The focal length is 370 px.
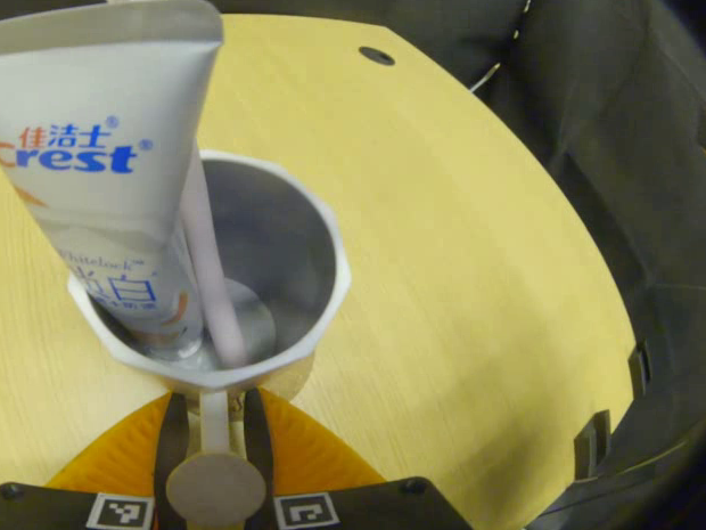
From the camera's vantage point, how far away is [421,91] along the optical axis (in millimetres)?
480

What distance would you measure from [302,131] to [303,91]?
81 millimetres

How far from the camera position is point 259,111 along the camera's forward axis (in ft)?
1.041

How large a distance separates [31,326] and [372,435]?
236 mm

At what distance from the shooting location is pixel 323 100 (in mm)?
366

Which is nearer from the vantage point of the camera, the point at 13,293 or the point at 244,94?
the point at 13,293

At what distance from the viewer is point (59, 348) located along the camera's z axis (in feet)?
0.519

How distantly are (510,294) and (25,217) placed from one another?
432 mm

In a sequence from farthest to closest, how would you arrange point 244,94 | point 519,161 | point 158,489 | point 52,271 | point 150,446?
point 519,161, point 244,94, point 52,271, point 150,446, point 158,489

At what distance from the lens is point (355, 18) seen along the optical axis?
0.537 metres

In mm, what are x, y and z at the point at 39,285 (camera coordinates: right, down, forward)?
(-193, 18, 166)

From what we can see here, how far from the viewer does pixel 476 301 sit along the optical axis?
0.319 meters

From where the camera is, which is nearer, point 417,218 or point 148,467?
point 148,467

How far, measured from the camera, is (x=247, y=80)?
0.336 metres

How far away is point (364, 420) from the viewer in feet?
0.742

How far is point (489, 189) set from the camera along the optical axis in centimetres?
42.2

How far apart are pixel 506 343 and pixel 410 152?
0.240 meters

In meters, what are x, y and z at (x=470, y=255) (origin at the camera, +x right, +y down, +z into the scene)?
(0.117, -0.008, 0.345)

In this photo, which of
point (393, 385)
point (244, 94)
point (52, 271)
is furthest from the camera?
point (244, 94)

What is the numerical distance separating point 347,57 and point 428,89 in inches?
5.26

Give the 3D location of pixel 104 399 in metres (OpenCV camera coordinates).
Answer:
(-0.134, 0.093, 0.160)

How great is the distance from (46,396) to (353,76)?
0.496 metres

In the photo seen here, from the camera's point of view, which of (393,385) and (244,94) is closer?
(393,385)
